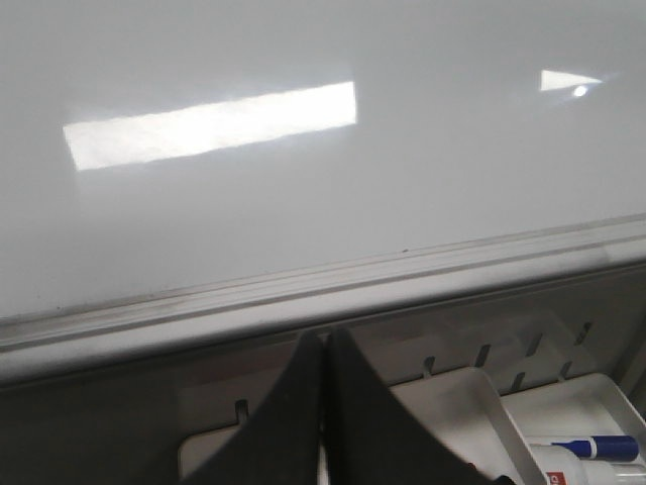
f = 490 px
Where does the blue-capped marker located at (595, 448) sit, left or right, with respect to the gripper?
right

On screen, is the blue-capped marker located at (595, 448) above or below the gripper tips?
below

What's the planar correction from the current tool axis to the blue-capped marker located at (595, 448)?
right by 19.2 centimeters; down by 19.7 centimeters

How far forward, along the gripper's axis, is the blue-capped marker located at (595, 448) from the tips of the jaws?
17.6 centimeters

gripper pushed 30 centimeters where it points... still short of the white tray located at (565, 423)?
nope

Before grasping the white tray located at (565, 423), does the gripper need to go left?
nope

